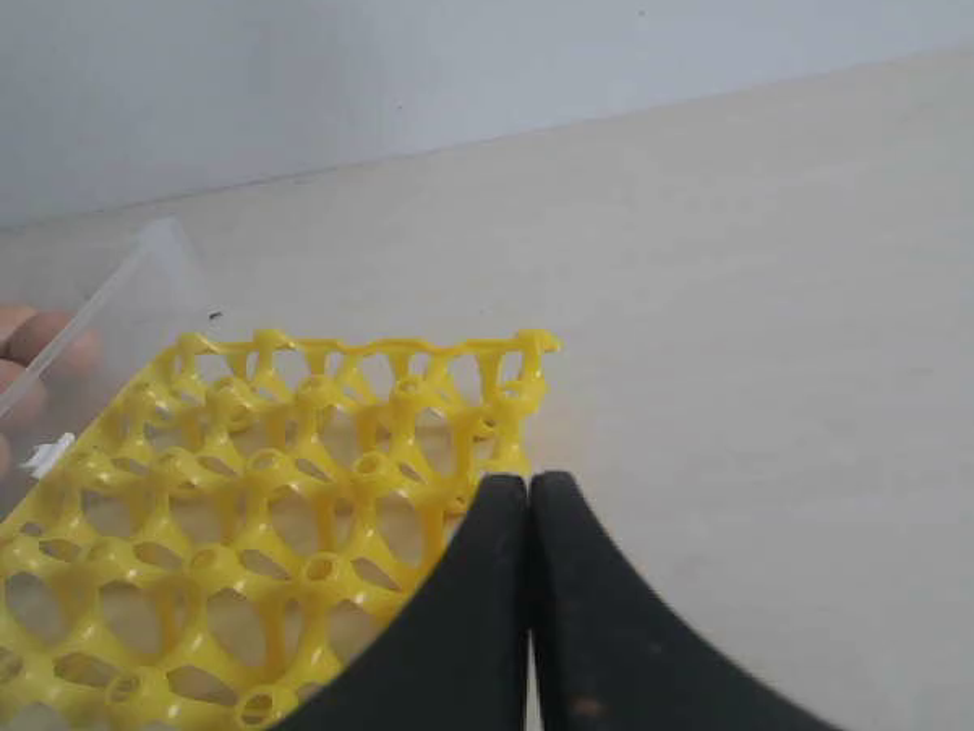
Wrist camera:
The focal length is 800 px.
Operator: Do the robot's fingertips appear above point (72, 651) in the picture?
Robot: yes
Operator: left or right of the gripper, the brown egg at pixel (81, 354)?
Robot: left
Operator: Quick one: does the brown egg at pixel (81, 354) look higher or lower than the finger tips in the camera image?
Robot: higher
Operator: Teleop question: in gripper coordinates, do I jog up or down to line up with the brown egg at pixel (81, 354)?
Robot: down
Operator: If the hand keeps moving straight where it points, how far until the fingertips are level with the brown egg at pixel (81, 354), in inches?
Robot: 10.5
